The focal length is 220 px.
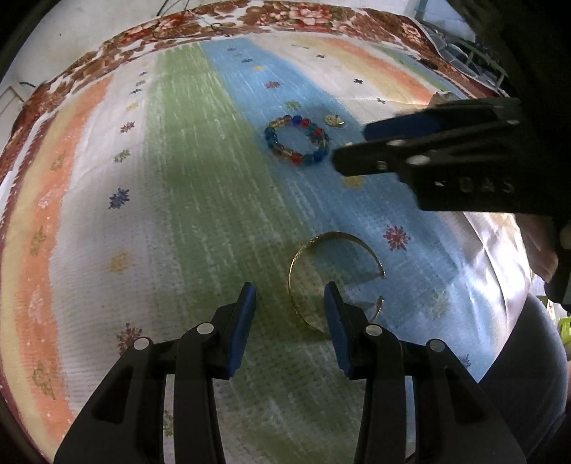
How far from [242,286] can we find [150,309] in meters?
0.061

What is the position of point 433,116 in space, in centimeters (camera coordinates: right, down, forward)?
(9.4, -7.8, 10.5)

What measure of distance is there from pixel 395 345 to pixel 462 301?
0.356 ft

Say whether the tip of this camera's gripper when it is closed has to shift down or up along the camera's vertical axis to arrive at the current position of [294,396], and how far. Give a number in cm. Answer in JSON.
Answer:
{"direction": "down", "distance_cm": 5.0}

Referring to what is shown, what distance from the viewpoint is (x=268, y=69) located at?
0.259 m

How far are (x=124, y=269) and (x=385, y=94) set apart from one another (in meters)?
0.388

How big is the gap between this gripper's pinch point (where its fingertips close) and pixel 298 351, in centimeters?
3.7

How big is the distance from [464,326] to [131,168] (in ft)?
1.012

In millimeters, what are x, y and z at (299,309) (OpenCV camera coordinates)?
(6, 42, 119)

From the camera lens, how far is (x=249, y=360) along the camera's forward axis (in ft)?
0.336

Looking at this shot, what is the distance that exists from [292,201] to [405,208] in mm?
93

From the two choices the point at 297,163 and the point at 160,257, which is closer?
the point at 160,257

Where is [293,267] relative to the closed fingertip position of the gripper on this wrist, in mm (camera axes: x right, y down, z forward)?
(3, -15, 2)

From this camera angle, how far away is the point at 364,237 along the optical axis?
14.5 cm

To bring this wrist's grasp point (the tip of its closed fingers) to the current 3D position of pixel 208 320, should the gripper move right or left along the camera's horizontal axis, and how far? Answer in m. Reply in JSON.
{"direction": "left", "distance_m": 0.045}

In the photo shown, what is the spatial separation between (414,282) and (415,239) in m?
0.035

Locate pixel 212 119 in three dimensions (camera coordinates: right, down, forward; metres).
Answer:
(-0.080, -0.121, 0.193)

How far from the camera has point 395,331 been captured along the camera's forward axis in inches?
4.47

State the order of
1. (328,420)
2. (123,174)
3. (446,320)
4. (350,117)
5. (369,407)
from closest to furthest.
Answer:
(369,407), (328,420), (446,320), (123,174), (350,117)

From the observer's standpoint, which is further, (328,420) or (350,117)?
(350,117)

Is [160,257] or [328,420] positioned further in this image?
[160,257]

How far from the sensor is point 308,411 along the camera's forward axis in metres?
0.090

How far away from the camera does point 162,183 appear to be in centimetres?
15.2

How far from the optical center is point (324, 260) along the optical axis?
0.136 metres

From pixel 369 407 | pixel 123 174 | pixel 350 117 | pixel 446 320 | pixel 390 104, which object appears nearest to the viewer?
pixel 369 407

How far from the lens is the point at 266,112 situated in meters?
0.203

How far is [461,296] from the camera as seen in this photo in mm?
125
